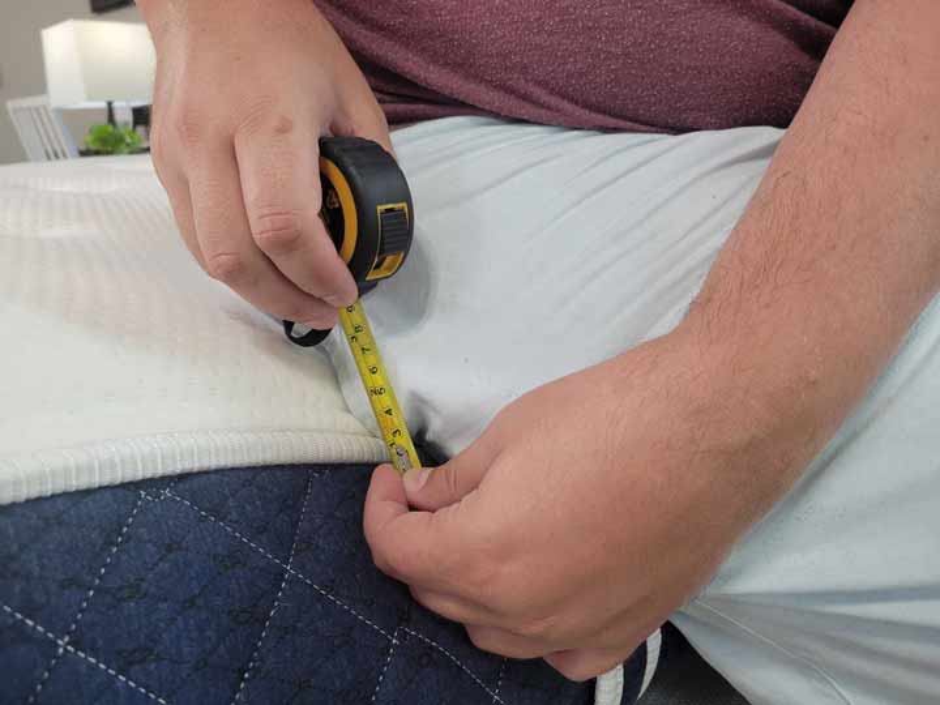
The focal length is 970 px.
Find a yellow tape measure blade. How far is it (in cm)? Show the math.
Pixel: (379, 387)
Edge pixels: (347, 306), (407, 469)
Apparent span = sqrt((407 - 347)^2 + (469 - 306)^2) = 174 px
Real span: about 8.9 cm
Depth = focal length * real span / apparent span = 970 * 8.9 / 174 = 49.6 cm
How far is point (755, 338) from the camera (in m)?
0.418
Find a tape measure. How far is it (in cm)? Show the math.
Pixel: (371, 260)
Edge pixels: (355, 137), (400, 471)
Apparent span = sqrt((400 - 355)^2 + (471 - 137)^2) = 337 px
Real span: about 16.0 cm
Depth = focal length * real span / apparent span = 970 * 16.0 / 337 = 46.1 cm
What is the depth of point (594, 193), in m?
0.510
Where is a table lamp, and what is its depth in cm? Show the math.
Pixel: (98, 64)
Edge pixels: (45, 60), (153, 68)
Apparent span = sqrt((153 - 45)^2 + (68 - 60)^2) = 108 px
Real span: about 27.6 cm
Depth = focal length * real span / apparent span = 970 * 27.6 / 108 = 247.9 cm
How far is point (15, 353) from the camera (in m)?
0.416
